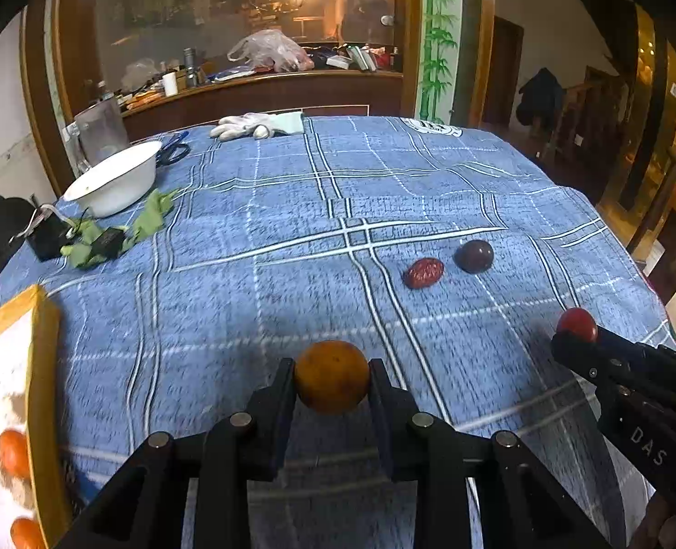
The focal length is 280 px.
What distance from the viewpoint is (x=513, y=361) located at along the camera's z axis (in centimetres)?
14.3

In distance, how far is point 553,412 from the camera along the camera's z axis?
0.379 ft

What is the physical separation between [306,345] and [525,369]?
0.14 m

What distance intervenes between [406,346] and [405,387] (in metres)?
0.03

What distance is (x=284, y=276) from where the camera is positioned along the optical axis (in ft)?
0.60

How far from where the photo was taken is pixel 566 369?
0.13 m

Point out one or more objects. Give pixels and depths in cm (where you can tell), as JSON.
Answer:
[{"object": "yellow-rimmed tray", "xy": [45, 395]}, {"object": "orange fruit", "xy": [332, 375], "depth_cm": 10.1}, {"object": "blue plaid cloth", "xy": [289, 267], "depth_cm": 18.8}]

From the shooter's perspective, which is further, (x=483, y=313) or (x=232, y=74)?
(x=232, y=74)

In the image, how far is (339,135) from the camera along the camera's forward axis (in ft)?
1.32

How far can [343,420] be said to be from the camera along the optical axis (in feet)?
0.40

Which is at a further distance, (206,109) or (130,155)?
(206,109)

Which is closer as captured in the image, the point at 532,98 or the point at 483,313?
the point at 483,313

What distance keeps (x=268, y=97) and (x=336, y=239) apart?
69.3 cm

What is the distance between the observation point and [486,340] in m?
0.15

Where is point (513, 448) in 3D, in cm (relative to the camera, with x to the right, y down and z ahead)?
(5.0, 4.8, 5.6)

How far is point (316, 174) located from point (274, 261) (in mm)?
156

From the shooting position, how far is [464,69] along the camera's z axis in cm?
73.0

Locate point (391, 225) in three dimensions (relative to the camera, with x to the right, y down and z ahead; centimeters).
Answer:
(4.3, -4.0, 22.5)
